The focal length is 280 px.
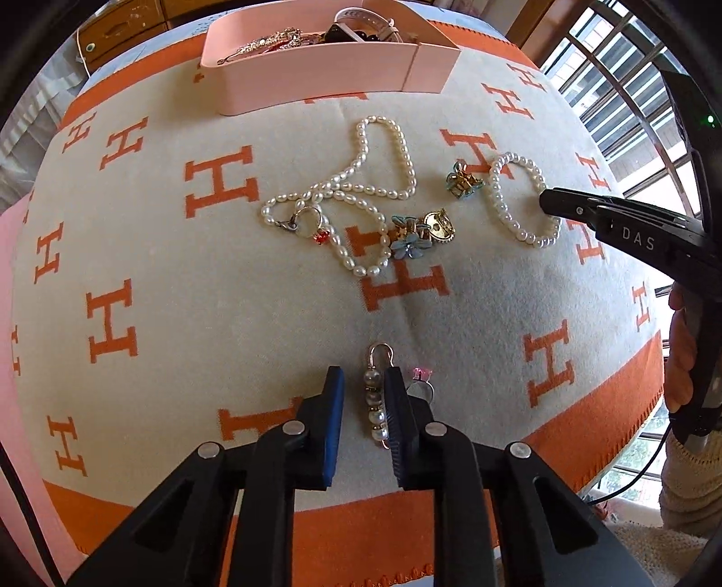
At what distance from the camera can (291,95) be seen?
0.15 m

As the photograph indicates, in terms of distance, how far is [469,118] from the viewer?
0.562 ft

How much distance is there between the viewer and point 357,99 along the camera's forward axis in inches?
6.26

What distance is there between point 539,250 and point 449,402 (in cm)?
11.8

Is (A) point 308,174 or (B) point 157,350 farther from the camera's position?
(A) point 308,174

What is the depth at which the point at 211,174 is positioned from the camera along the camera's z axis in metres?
0.14

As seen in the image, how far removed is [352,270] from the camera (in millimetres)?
138

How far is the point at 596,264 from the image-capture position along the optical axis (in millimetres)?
167

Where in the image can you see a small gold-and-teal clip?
(461,180)

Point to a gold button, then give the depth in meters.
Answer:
[440, 223], 0.144 meters

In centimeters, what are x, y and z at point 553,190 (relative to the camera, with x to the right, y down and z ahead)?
(13.3, -7.9, 14.4)

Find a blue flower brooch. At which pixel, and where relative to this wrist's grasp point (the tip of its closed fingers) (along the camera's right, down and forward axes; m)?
(408, 244), offset (0.024, -0.065, 0.003)

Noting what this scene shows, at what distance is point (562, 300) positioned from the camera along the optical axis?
15.4cm

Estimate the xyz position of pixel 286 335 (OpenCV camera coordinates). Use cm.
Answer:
(-3.5, 1.4, 12.8)

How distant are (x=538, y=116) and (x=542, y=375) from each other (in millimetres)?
255

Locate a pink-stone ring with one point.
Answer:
[420,381]

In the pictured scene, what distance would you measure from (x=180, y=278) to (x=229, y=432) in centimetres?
8.4

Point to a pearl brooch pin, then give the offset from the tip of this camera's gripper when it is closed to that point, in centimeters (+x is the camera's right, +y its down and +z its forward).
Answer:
[375, 399], offset (0.8, 1.0, -0.4)

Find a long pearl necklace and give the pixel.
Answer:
[375, 180]

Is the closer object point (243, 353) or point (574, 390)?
point (243, 353)

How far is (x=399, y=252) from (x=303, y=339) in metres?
0.06

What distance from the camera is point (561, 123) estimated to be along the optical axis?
0.652ft
